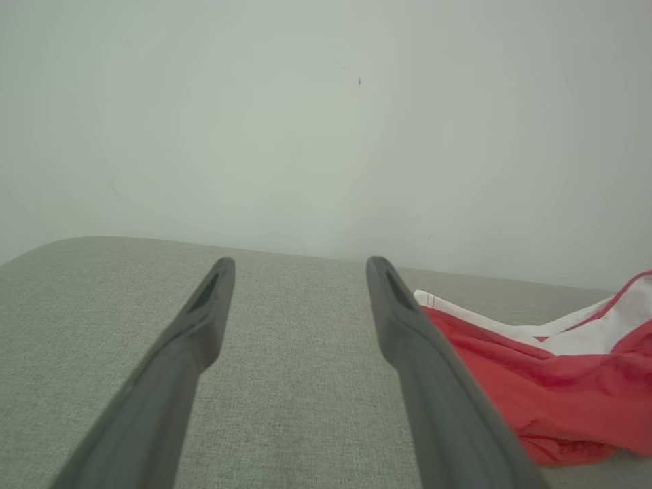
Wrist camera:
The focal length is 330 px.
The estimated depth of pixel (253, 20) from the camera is 486 mm.
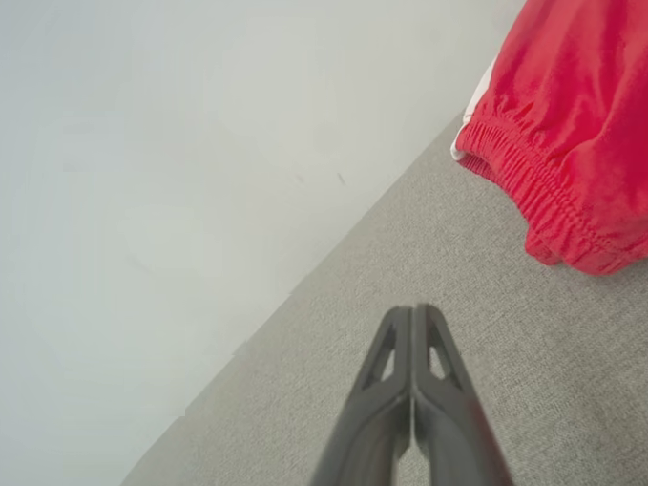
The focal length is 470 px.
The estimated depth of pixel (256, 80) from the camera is 563 mm.
